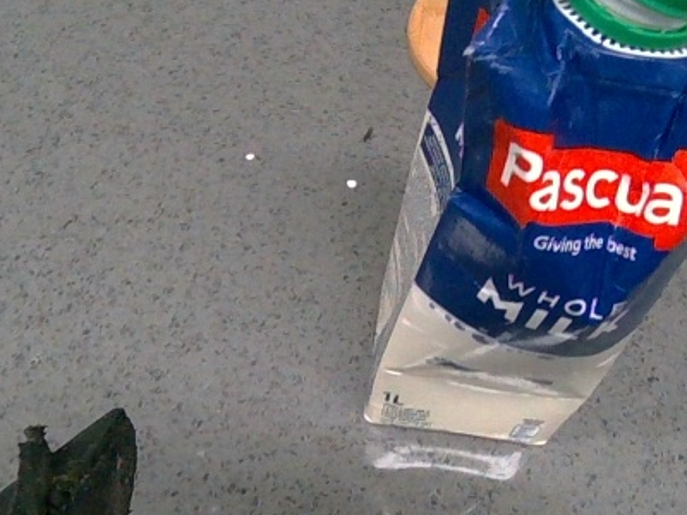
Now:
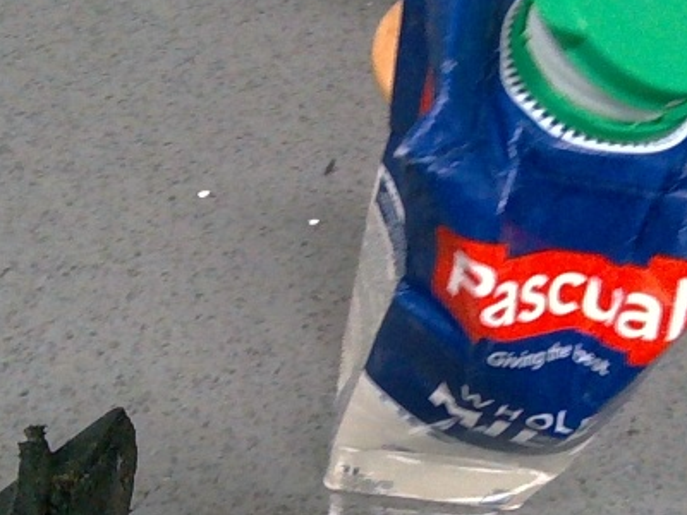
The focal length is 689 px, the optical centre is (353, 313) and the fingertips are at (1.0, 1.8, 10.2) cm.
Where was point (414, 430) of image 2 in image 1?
[459, 334]
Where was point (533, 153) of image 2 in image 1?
[577, 57]
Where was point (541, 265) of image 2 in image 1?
[581, 160]
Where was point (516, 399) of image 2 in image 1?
[555, 284]
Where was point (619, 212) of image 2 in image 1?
[648, 111]
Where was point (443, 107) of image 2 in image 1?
[505, 14]
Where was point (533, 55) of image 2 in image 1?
out of view
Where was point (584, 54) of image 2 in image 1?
out of view
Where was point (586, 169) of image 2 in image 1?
[621, 72]
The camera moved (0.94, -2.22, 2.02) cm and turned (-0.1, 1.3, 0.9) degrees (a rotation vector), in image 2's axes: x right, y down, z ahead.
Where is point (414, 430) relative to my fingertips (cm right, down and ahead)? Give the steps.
Same point in image 1: (459, 334)
Lens distortion: small
With the camera's turn undone = (459, 334) rotated by (0.1, -1.3, -0.9) degrees = (443, 331)
Parallax in y = 331 − 430 = -99 px
Pixels from centre = 331 − 313 = 18 px
Depth = (focal length × move down − pixels from centre × move ahead) / parallax = (689 × (-2.22) − 18 × 2.02) / (-99) = (-1529.58 − 36.36) / (-99) = -1565.94 / (-99) = 15.8 cm
Right of the camera = (x − centre x) × depth / focal length = (414 − 353) × 15.8 / 689 = 1.4 cm
Down from the camera = (y − centre y) × depth / focal length = (430 − 313) × 15.8 / 689 = 2.7 cm
Offset = (right, down, depth) − fingertips = (1.4, 2.7, 15.8) − (1.0, 1.8, 10.2) = (0.4, 0.9, 5.6) cm
Between the fingers? no
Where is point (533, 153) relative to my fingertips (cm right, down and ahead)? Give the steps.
Same point in image 1: (577, 57)
Lens distortion: small
With the camera's turn undone = (577, 57) rotated by (0.1, -1.3, -0.9) degrees = (556, 54)
Parallax in y = 54 − 153 = -99 px
Pixels from centre = 54 − 313 = -259 px
Depth = (focal length × move down − pixels from centre × move ahead) / parallax = (689 × (-2.22) − (-259) × 2.02) / (-99) = (-1529.58 − (-523.18)) / (-99) = -1006.4 / (-99) = 10.2 cm
Right of the camera = (x − centre x) × depth / focal length = (533 − 353) × 10.2 / 689 = 2.7 cm
Down from the camera = (y − centre y) × depth / focal length = (153 − 313) × 10.2 / 689 = -2.4 cm
Offset = (right, down, depth) − fingertips = (2.7, -2.4, 10.2) − (1.0, 1.8, 10.2) = (1.7, -4.2, 0.0) cm
Between the fingers? no
